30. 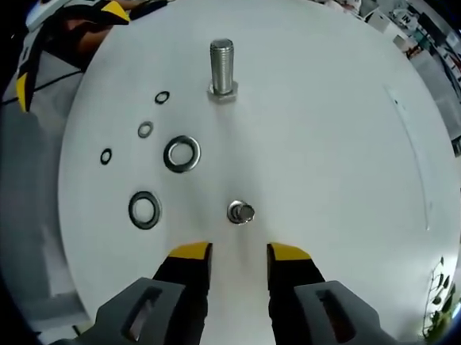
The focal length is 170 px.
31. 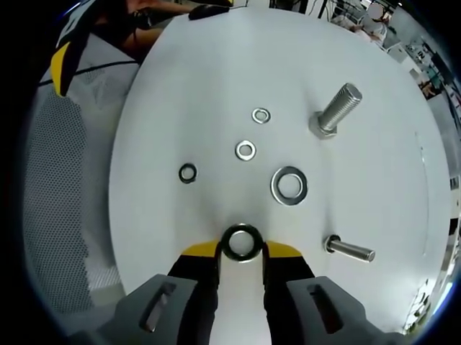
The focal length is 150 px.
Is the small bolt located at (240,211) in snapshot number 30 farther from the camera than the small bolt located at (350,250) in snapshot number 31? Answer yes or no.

Yes

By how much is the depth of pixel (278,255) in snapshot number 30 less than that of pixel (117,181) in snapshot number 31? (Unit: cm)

5.2

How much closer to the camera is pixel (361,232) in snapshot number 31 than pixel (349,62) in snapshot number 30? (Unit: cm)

7.8

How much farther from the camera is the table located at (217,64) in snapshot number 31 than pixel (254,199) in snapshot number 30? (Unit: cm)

2.4

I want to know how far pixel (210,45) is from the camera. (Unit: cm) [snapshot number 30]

10.4

